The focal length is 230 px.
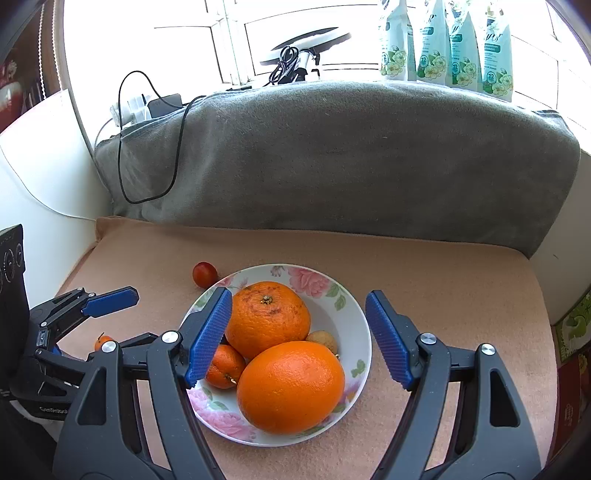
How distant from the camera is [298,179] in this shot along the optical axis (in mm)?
233

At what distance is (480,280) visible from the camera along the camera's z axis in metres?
0.195

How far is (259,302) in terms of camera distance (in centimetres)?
17.2

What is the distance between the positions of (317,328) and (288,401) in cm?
10.0

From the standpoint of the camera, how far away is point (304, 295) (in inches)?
8.61

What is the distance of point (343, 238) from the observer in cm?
27.5

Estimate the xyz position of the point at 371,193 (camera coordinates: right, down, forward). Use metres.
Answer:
(0.077, -0.042, 0.226)

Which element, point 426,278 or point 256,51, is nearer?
point 426,278

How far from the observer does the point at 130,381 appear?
0.056m

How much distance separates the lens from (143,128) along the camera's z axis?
0.243m

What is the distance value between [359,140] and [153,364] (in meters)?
0.213

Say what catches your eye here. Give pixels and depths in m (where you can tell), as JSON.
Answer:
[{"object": "peach cloth", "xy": [424, 266], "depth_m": 0.227}, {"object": "brown fruit", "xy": [323, 342]}, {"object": "flowered plate", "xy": [355, 309], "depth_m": 0.186}, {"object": "small mandarin", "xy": [102, 340]}]

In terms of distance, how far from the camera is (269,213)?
27.5cm

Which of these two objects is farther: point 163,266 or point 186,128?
point 163,266

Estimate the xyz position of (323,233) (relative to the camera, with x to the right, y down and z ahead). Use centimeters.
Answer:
(3.2, 0.0, 28.5)

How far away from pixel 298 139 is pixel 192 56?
847 mm

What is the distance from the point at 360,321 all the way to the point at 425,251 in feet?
0.417
